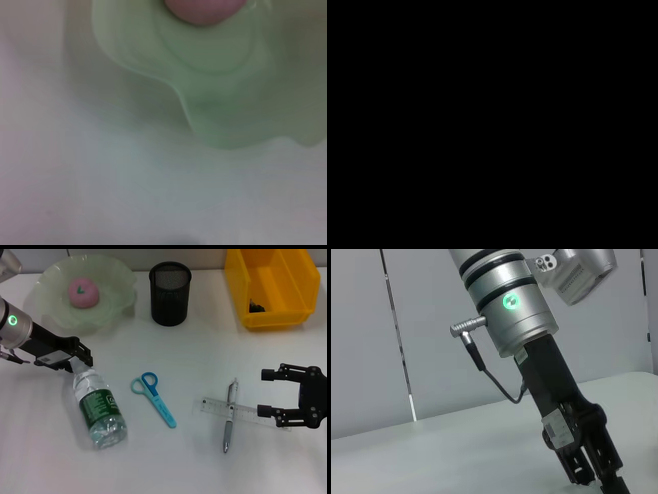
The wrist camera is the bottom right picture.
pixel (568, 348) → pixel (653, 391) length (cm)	16
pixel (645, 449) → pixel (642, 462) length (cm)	4
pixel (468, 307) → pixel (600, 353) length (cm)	24
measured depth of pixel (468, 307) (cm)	93
